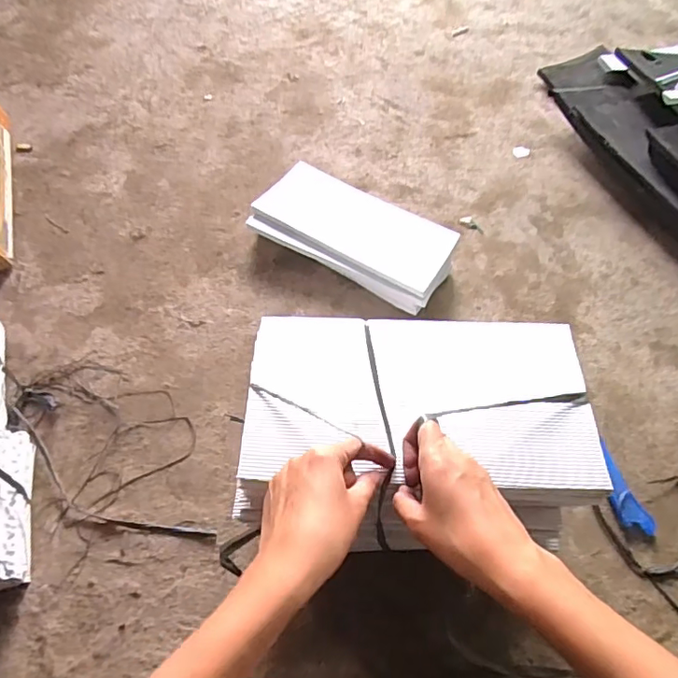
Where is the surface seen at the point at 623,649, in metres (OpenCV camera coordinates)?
(0.143, 0.156, 0.265)

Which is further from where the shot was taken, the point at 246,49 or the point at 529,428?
the point at 246,49

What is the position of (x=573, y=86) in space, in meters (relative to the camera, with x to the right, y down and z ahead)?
(0.438, -0.471, 0.983)

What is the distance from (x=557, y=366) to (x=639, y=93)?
75.8 centimetres

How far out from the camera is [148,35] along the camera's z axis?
3.701ft

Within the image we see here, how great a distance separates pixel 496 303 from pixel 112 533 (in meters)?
0.564

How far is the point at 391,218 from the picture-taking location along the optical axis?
78.9cm

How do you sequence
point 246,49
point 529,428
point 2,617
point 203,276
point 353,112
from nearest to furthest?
point 529,428
point 2,617
point 203,276
point 353,112
point 246,49

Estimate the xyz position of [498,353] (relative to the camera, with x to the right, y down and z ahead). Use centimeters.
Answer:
(14.3, 1.3, 47.3)

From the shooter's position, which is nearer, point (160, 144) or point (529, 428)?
point (529, 428)

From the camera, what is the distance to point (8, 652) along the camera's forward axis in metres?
0.519

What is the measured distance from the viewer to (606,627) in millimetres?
275

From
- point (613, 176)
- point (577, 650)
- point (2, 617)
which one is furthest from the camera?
point (613, 176)

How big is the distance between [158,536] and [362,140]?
71.8 centimetres

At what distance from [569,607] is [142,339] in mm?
594

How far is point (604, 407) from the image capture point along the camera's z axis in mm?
648

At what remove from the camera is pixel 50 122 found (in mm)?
962

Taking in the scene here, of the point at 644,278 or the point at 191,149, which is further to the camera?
the point at 191,149

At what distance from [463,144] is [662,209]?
0.337 meters

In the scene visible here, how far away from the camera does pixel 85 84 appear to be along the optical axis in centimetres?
103.2

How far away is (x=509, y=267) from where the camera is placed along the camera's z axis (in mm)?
782

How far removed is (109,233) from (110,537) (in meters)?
0.464

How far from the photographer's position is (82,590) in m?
0.548
